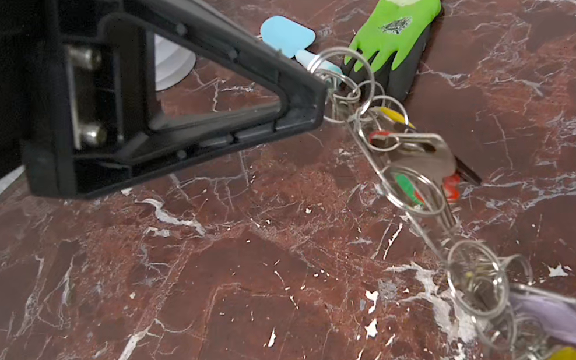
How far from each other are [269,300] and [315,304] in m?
0.045

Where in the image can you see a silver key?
(421,152)

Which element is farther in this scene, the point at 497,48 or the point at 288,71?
the point at 497,48

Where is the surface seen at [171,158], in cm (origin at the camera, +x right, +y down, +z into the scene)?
(-3.6, -0.6, 13.4)

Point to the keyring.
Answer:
(424,230)

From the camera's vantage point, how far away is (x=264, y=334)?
0.336 m

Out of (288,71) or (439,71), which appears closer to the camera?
(288,71)

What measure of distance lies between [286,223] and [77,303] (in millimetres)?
231

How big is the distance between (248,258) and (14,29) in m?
0.305

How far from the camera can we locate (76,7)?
10.9 cm

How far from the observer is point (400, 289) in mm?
305

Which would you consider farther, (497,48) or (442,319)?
(497,48)

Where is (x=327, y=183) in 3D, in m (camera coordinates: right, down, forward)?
(0.042, 0.004, 0.398)

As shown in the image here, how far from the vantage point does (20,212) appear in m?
0.596

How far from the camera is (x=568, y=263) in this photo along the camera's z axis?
25.9 centimetres

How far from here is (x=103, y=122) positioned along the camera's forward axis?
0.420 feet

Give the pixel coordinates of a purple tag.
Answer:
(558,318)

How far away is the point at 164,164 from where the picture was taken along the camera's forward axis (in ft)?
0.436

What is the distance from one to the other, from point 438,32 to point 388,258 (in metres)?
0.288

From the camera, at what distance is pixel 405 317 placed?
29.2 cm
